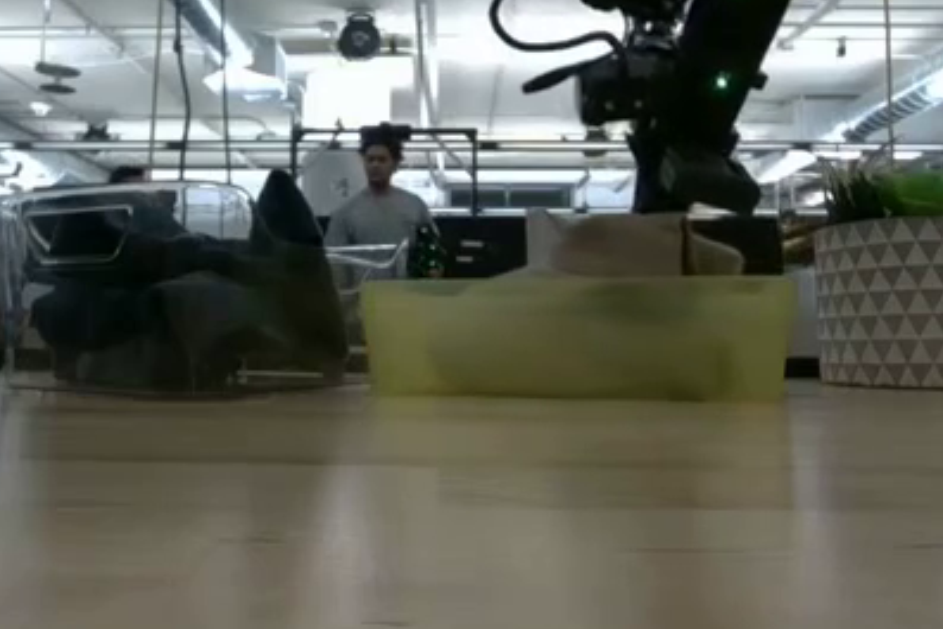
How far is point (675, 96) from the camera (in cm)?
49.7
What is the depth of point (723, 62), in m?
0.485
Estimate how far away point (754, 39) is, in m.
0.479
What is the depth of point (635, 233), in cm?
57.3
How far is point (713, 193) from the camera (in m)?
0.459
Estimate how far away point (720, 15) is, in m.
0.475
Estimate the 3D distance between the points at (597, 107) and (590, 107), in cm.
0.9
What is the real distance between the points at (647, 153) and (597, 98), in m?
0.089
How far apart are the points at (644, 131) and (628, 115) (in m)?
0.067
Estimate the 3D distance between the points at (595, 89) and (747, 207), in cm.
11.9
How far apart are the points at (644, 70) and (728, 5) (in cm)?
6.3
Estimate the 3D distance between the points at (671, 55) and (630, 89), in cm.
5.1
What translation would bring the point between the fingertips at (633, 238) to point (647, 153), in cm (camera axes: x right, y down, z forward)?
0.3, -6.1, -2.7
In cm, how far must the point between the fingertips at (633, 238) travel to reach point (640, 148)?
7.0
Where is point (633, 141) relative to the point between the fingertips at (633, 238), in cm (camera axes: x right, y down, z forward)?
-0.5, -7.0, -2.0
